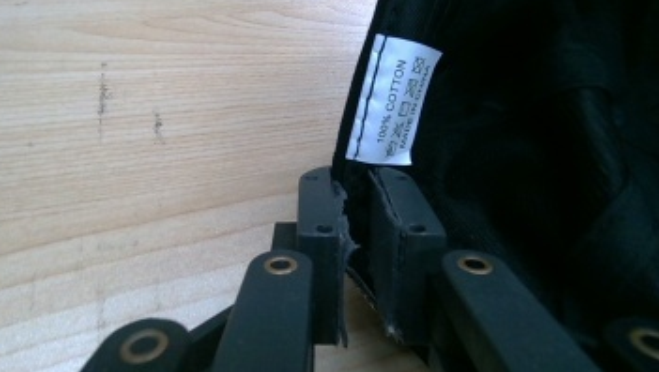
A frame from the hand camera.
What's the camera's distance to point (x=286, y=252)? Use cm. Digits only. 7.4
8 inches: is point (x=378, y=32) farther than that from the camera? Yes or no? No.
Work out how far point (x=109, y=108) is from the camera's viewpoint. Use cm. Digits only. 15.5
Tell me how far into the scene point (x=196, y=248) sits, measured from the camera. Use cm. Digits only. 13.1
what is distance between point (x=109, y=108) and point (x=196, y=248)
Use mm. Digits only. 70
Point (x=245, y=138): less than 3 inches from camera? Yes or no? No.
